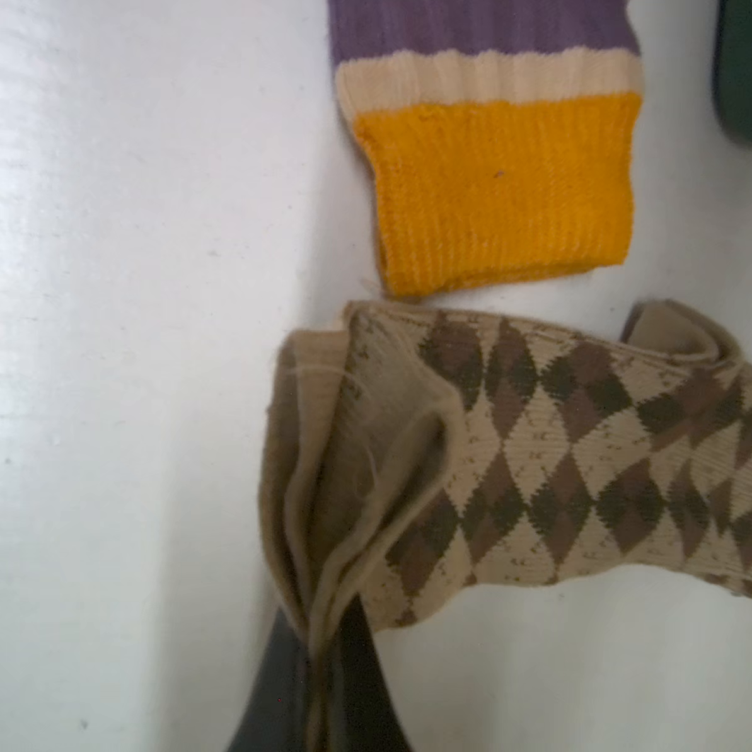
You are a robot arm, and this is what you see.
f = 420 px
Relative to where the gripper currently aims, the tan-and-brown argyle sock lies 5.0 cm to the right and 1.1 cm up.
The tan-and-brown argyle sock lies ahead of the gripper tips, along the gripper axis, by 3.9 cm.
